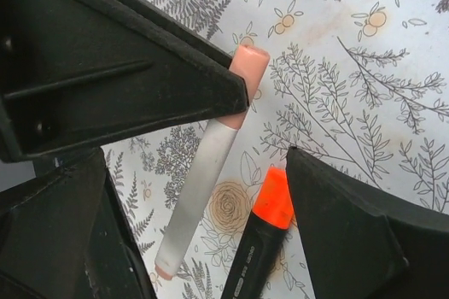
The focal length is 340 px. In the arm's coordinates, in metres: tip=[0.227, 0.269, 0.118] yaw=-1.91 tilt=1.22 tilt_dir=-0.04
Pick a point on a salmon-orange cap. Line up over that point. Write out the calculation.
Salmon-orange cap: pixel (272, 207)
Where the gripper would land: (195, 156)
Gap right in the image ≈ -0.008 m (measured in the arm's xy plane; from this camera angle, the point appears right of the landing spot)
Gap up in the image ≈ -0.024 m
Image right, in the arm's axes = (cos(yaw), sin(yaw)) = (cos(-1.91), sin(-1.91)) = (-0.333, -0.943)
Image up, in the arm's axes = (-sin(yaw), cos(yaw)) = (0.943, -0.333)
Move = gap right × image right + gap up × image up = -0.008 × (-0.333, -0.943) + (-0.024) × (0.943, -0.333) = (-0.020, 0.016) m
Target = tip + move = (0.227, 0.269) + (-0.020, 0.016) = (0.207, 0.285) m
Length of the move = √((-0.020)² + 0.016²) = 0.026 m
Lined up to begin with (within 0.02 m)? 0.026 ≥ 0.02, so no
